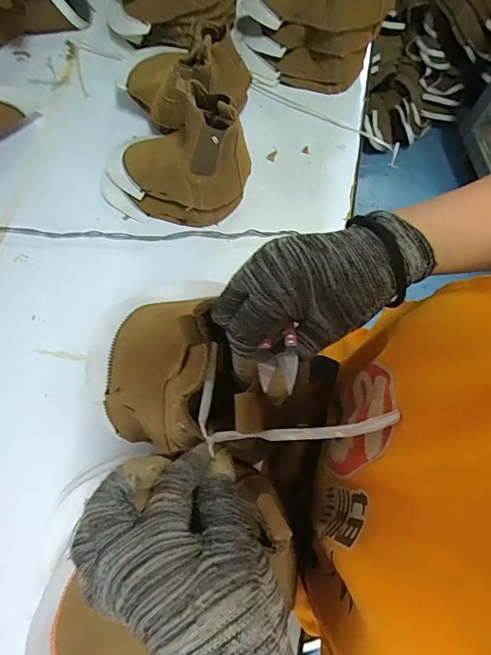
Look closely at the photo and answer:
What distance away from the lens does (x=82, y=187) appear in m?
0.748

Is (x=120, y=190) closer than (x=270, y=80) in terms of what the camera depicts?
Yes

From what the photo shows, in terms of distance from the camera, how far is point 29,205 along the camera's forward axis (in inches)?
29.46

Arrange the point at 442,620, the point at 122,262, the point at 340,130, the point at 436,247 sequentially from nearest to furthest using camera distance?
1. the point at 442,620
2. the point at 436,247
3. the point at 122,262
4. the point at 340,130

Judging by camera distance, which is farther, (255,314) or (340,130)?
(340,130)

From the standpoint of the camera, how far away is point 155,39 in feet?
2.631

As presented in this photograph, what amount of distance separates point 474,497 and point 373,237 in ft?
0.512

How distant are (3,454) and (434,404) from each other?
0.611 meters

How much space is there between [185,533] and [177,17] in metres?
0.865

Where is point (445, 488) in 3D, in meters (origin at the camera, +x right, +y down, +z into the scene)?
(0.096, 0.078, 0.199)

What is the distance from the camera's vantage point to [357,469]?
25.7 cm

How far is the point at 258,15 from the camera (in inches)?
30.13

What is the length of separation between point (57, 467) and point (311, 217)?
0.562 meters

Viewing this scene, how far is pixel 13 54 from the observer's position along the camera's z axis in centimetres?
84.0

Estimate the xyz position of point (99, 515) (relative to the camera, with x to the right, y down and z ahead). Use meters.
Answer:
(-0.079, 0.102, 0.223)

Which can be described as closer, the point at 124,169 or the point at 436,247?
the point at 436,247

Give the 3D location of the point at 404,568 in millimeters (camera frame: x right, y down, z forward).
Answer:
(77, 117, 201)

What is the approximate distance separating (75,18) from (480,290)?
98.6cm

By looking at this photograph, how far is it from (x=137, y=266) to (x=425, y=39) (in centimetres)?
164.7

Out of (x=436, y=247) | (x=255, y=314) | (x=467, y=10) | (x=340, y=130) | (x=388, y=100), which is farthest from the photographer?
(x=388, y=100)

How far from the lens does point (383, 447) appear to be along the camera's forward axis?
24.2 centimetres

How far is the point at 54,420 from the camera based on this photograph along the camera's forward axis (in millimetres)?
610

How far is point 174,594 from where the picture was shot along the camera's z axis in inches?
7.68
